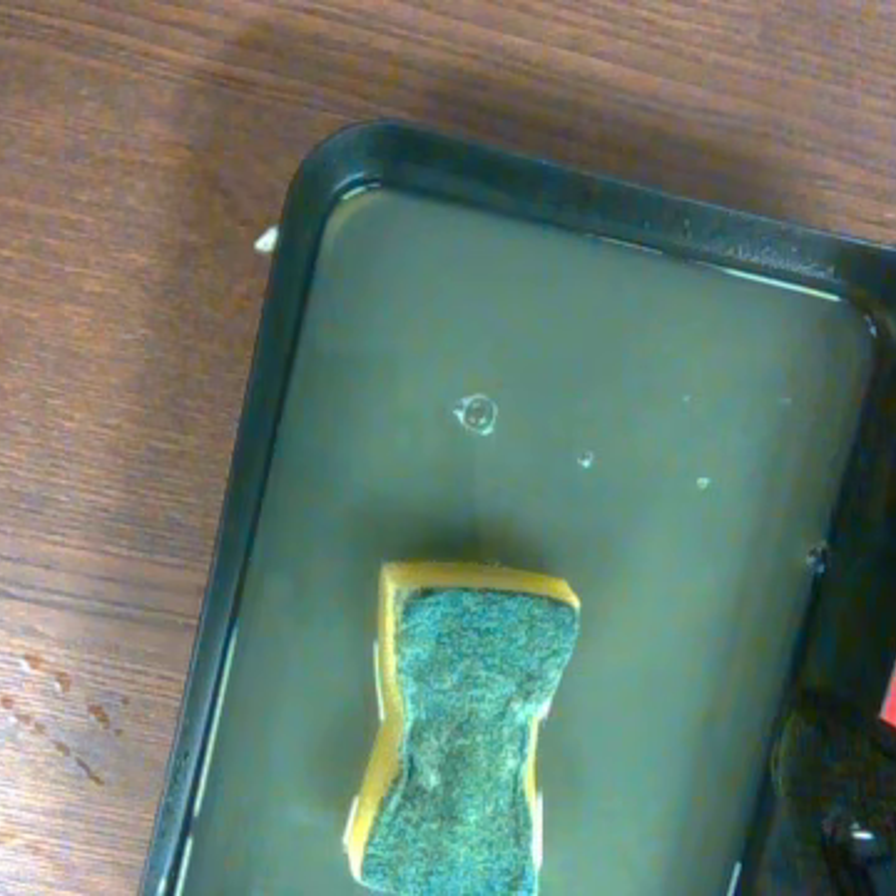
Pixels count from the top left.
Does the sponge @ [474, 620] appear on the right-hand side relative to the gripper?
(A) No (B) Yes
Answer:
(B)
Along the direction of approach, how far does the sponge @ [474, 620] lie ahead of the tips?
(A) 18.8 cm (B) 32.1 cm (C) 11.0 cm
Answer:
(C)
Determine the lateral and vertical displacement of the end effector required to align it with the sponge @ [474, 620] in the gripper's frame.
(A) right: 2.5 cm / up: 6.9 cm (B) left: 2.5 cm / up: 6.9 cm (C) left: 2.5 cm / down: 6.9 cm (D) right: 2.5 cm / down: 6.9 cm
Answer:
(D)
